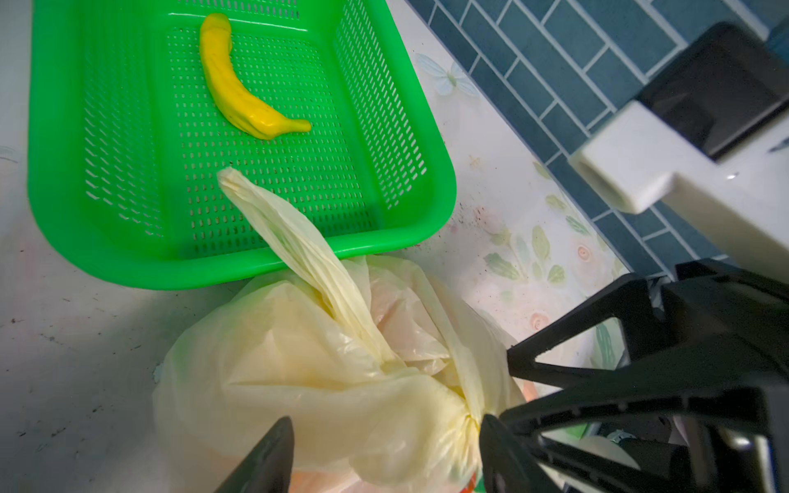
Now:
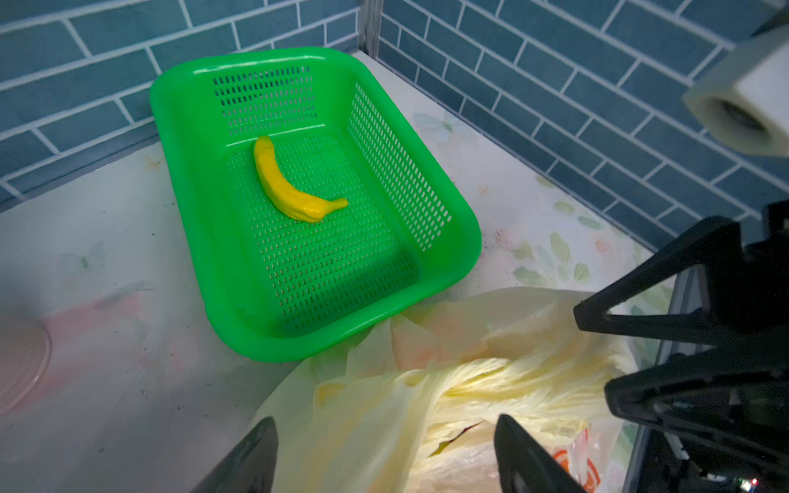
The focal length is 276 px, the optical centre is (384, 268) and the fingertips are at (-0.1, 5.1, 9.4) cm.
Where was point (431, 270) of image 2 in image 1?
[392, 232]
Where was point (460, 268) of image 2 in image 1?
[425, 229]
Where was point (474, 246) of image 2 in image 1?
[445, 209]
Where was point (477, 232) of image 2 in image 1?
[452, 193]
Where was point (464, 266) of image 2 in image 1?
[429, 228]
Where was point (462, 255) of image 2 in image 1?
[430, 216]
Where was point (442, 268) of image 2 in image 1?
[404, 227]
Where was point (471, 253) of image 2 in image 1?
[441, 215]
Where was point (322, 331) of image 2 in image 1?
[229, 257]
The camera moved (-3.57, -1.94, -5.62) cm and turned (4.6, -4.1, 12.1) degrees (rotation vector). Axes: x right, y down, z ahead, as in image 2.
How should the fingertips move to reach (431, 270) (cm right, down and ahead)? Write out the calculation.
Match in image 1: (392, 232)
Lens distortion: small
Corrected for the turn = (392, 232) rotated by (-4.6, 4.1, -12.1) degrees = (406, 251)
Shift in x = 406 - 431 = -25 px
Pixels from centre = 406 - 384 = 22 px
Depth = (focal length * move right - pixels from centre * move ahead) / shift = (276 * (-3.57) - 22 * (-5.62)) / (-25) = (-985.32 - (-123.64)) / (-25) = -861.68 / (-25) = 34.5 cm
Right of the camera = (x - centre x) * depth / focal length = (431 - 384) * 34.5 / 276 = 5.9 cm
Down from the camera = (y - centre y) * depth / focal length = (270 - 268) * 34.5 / 276 = 0.2 cm
Offset = (right, down, depth) - fingertips = (5.9, 0.2, 34.5) - (-0.1, 5.1, 9.4) = (6.0, -4.9, 25.1) cm
Would the fingertips close on that exact spot? no
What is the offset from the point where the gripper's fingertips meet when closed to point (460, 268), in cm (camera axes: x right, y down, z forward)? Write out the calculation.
Match in image 1: (425, 229)
Lens distortion: small, but non-square pixels can throw off triangulation
Depth ≈ 27.0 cm
Right of the camera = (x - centre x) * depth / focal length = (460 - 384) * 27.0 / 276 = 7.4 cm
Down from the camera = (y - centre y) * depth / focal length = (268 - 268) * 27.0 / 276 = 0.0 cm
Offset = (right, down, depth) - fingertips = (7.4, 0.0, 27.0) - (-0.1, 5.1, 9.4) = (7.5, -5.1, 17.6) cm
Would the fingertips close on that exact spot? no
